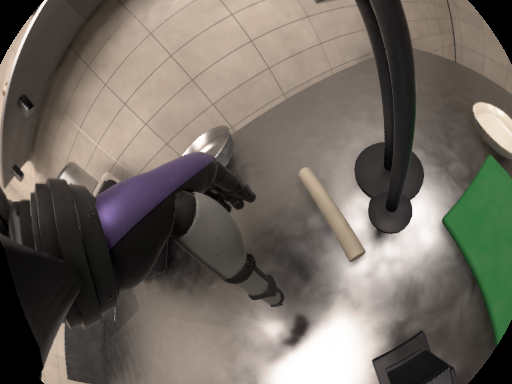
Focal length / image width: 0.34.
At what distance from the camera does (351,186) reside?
1.046ft

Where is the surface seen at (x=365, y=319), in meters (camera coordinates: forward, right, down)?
(0.176, 0.169, 0.197)

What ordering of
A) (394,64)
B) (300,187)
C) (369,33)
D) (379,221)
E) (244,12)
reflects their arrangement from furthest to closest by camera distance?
(244,12)
(300,187)
(379,221)
(369,33)
(394,64)

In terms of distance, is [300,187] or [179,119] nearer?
[300,187]

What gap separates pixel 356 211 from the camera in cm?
28.7

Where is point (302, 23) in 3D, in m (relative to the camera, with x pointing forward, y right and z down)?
(0.483, 0.206, -0.747)

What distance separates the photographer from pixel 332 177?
356mm

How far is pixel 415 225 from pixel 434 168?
0.14m

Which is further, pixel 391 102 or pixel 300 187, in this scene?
pixel 300 187

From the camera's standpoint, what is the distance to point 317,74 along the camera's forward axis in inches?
26.60

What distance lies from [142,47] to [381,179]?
912 mm

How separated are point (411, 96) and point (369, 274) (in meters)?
0.26

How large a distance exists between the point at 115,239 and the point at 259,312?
0.30 meters

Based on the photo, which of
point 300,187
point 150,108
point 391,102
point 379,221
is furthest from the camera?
point 150,108

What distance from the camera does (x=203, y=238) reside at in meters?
0.12

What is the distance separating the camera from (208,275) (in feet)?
1.25

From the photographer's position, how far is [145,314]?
1.341ft

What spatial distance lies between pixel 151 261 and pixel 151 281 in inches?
22.86

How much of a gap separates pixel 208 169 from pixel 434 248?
0.36 metres

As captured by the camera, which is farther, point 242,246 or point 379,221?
point 379,221

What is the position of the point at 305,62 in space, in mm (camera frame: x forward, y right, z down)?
(626, 232, -607)

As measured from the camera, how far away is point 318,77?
68.8cm

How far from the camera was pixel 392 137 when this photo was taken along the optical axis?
207mm
